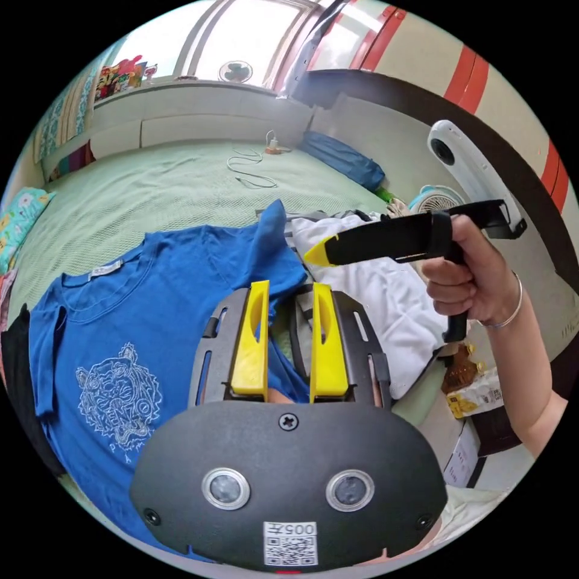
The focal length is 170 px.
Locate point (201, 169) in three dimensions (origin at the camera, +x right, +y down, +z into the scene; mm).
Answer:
(-418, -576, 592)

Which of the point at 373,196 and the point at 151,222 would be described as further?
the point at 373,196

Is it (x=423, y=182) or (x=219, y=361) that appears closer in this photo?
(x=219, y=361)

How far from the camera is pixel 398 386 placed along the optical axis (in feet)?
0.761

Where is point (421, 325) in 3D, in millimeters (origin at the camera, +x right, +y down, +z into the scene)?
(278, 67, 295)

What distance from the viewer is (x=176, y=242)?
0.303 meters

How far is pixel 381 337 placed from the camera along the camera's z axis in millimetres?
266

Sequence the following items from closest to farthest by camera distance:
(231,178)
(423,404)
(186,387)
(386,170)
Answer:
(186,387), (423,404), (231,178), (386,170)

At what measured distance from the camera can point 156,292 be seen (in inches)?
9.45

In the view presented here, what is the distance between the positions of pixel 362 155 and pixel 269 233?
4.627ft

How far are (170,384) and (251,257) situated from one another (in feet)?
0.818

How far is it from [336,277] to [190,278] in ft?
0.859

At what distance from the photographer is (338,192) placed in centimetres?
79.7

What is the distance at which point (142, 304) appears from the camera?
219 mm

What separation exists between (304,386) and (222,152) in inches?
50.01

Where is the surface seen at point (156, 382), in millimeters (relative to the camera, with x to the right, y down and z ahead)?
(-191, 124, 173)

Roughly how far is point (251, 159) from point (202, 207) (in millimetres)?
680

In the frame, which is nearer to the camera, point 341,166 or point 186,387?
point 186,387

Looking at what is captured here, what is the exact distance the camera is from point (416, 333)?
0.922 ft

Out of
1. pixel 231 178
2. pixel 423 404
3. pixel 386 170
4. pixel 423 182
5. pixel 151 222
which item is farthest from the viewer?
pixel 386 170

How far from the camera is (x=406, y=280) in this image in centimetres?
33.3

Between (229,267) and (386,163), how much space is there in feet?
5.000

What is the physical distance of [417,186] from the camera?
91.9 cm
